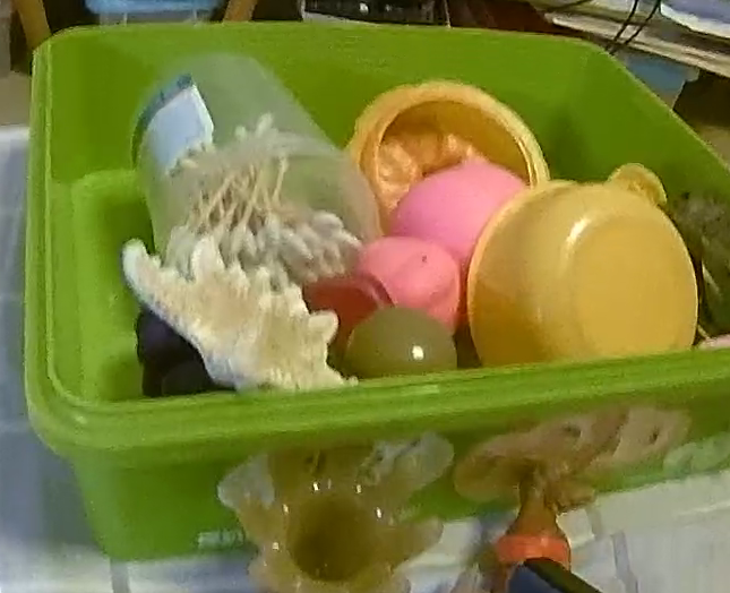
**Question:** how about the orange bowl at <585, 275>, is it farther than 100 millimetres from the camera
Options: Yes | No
**Answer:** Yes

**Question:** Find the depth of the white starfish at <234, 309>.
Options: 115 millimetres | 193 millimetres
**Answer:** 193 millimetres

**Question:** Out of the pink ball at <455, 213> and the small red figurine at <483, 592>, which one is the farther away?
Options: the pink ball | the small red figurine
**Answer:** the pink ball

**Question:** Say whether pixel <94, 411> is located less than 400 millimetres from the camera that shot this.
Options: Yes | No
**Answer:** Yes

**Question:** Which is closest to the camera between pixel <599, 128> and pixel <274, 467>?
Options: pixel <599, 128> | pixel <274, 467>
**Answer:** pixel <274, 467>

**Question:** Distance from camera to the amber frilled cup at <336, 547>: does it exceed 100 millimetres?
Options: No | Yes
**Answer:** Yes

